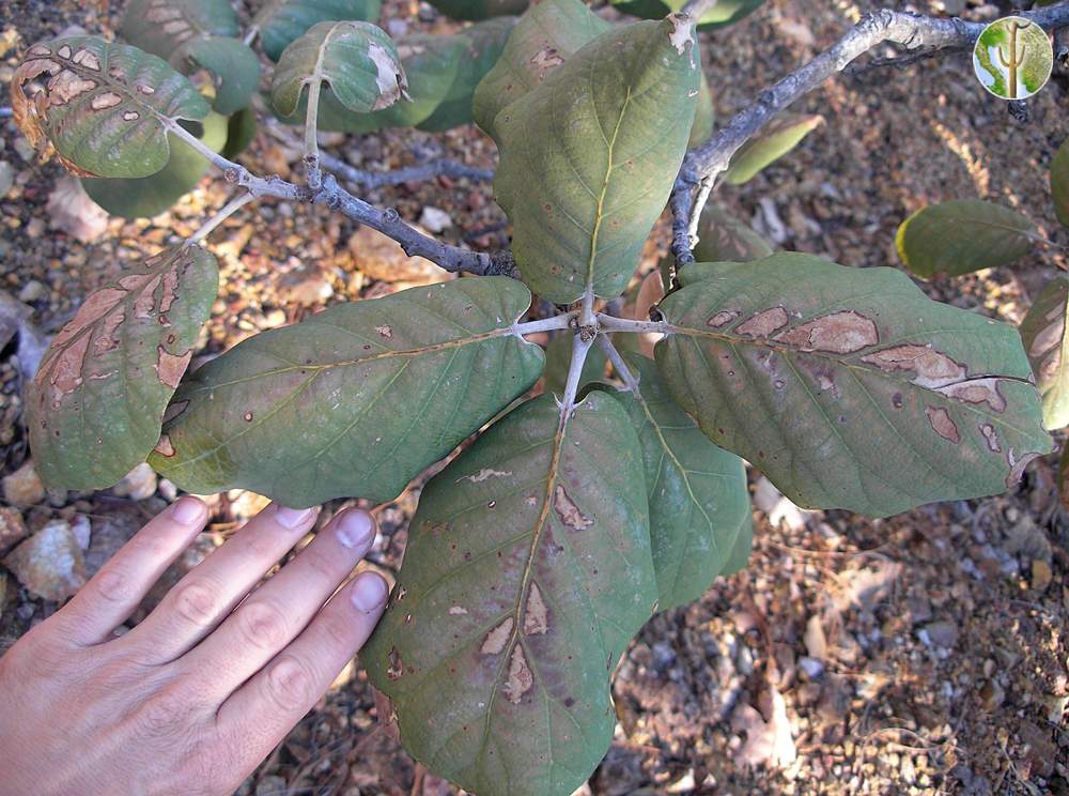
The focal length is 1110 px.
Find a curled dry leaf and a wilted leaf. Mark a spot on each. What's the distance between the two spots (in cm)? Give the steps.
Curled dry leaf: at (119, 370), depth ≈ 34.4 cm
Wilted leaf: at (352, 396), depth ≈ 34.6 cm
Difference in the image plane ≈ 7.2 cm
Depth difference = 34.6 - 34.4 = 0.2 cm
Straight-line distance = sqrt(difference in the image plane^2 + depth difference^2) = sqrt(7.2^2 + 0.2^2) = 7.2 cm
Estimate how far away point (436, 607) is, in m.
0.348
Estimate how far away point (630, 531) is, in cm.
35.1
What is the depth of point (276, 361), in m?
0.348
